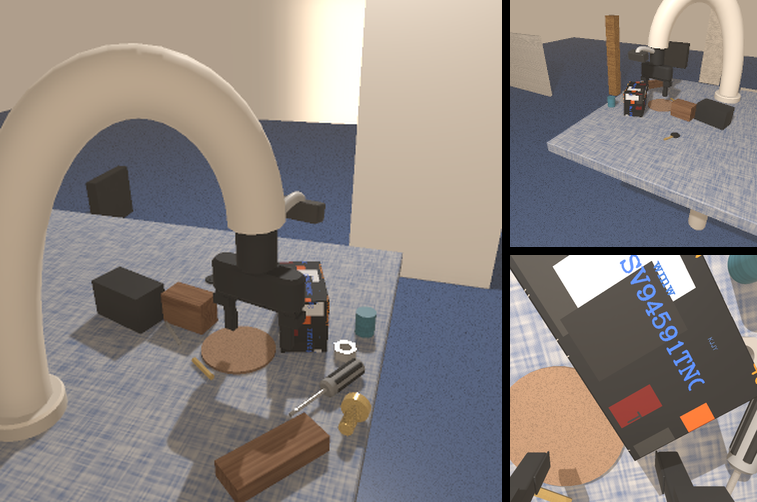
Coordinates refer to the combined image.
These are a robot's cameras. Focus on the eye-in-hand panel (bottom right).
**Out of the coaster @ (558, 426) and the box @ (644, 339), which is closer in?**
the box

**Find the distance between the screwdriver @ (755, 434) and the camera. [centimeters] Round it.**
approximately 16 centimeters

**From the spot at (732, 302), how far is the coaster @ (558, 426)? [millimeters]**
approximately 151 millimeters

